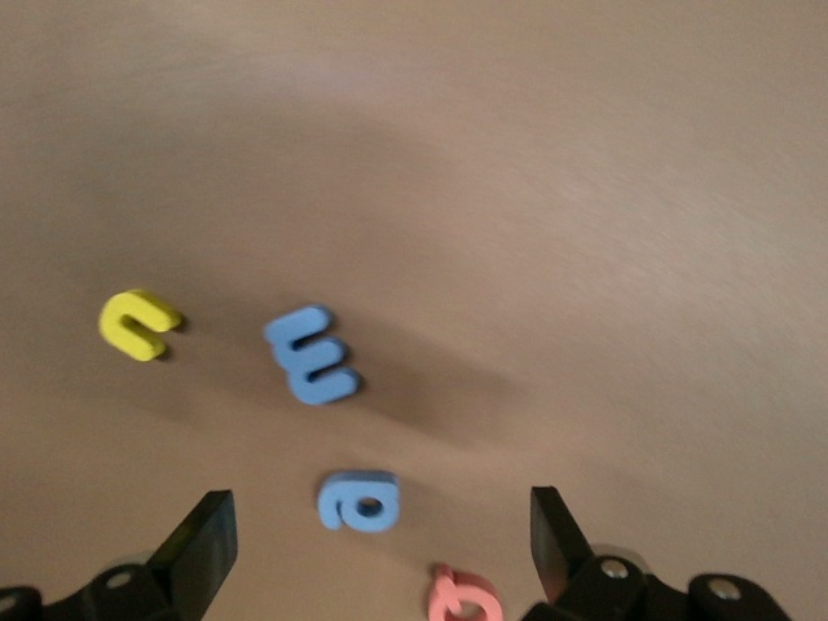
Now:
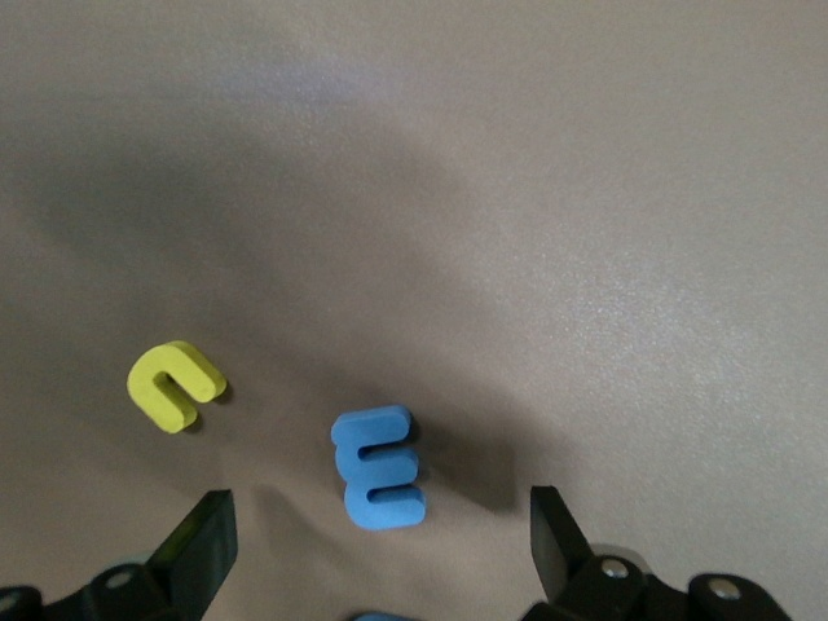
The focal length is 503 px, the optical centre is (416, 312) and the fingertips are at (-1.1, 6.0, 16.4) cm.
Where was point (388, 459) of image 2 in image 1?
[316, 347]
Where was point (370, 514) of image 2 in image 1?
[311, 392]
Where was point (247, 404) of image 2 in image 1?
[202, 329]
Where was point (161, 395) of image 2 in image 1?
[129, 333]
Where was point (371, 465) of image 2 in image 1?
[304, 353]
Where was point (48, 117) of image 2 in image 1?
out of view
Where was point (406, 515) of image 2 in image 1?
[340, 387]
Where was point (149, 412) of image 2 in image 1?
[122, 347]
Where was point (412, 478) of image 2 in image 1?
[339, 359]
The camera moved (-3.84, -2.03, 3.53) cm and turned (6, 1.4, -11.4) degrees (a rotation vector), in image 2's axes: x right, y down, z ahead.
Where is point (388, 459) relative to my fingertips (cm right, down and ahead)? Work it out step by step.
Match in image 1: (316, 347)
Lens distortion: small
Without the rotation = (316, 347) rotated by (-6, -1.4, 11.4) degrees = (292, 378)
Shift in x = 292 - 388 = -96 px
Pixels from centre = 292 - 416 = -124 px
Depth = (focal length · move right - pixels from centre · move ahead) / shift = (503 · (-3.84) - (-124) · 3.53) / (-96) = (-1931.52 - (-437.72)) / (-96) = -1493.8 / (-96) = 15.6 cm
Right of the camera = (x - centre x) · depth / focal length = (388 - 416) · 15.6 / 503 = -0.9 cm
Down from the camera = (y - centre y) · depth / focal length = (459 - 312) · 15.6 / 503 = 4.6 cm
From the fingertips = (right, down, depth) - fingertips = (-0.9, 4.6, 15.6) - (-1.1, 6.0, 16.4) = (0.2, -1.4, -0.8) cm
Between the fingers? maybe
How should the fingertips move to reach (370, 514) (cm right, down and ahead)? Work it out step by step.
Match in image 1: (311, 392)
Lens distortion: small
Without the rotation = (311, 392) rotated by (-6, -1.4, 11.4) degrees = (276, 423)
Shift in x = 276 - 370 = -94 px
Pixels from centre = 276 - 416 = -140 px
Depth = (focal length · move right - pixels from centre · move ahead) / shift = (503 · (-3.84) - (-140) · 3.53) / (-94) = (-1931.52 - (-494.2)) / (-94) = -1437.32 / (-94) = 15.3 cm
Right of the camera = (x - centre x) · depth / focal length = (370 - 416) · 15.3 / 503 = -1.4 cm
Down from the camera = (y - centre y) · depth / focal length = (514 - 312) · 15.3 / 503 = 6.1 cm
From the fingertips = (right, down, depth) - fingertips = (-1.4, 6.1, 15.3) - (-1.1, 6.0, 16.4) = (-0.3, 0.1, -1.1) cm
Between the fingers? yes
